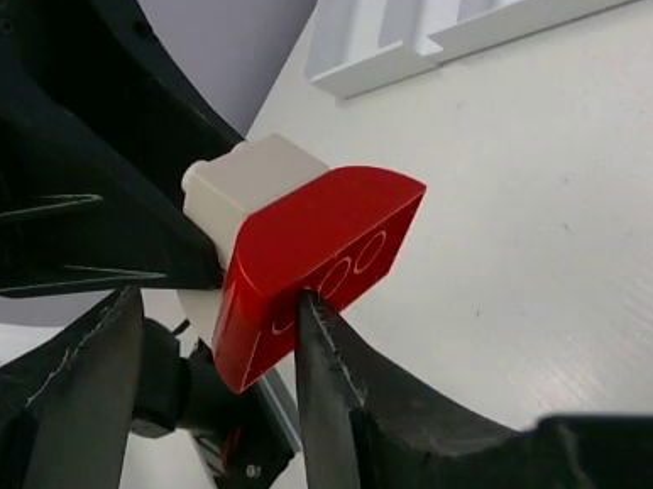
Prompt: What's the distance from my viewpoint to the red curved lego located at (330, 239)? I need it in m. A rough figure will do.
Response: 0.14 m

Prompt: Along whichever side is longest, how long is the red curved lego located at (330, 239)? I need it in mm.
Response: 59 mm

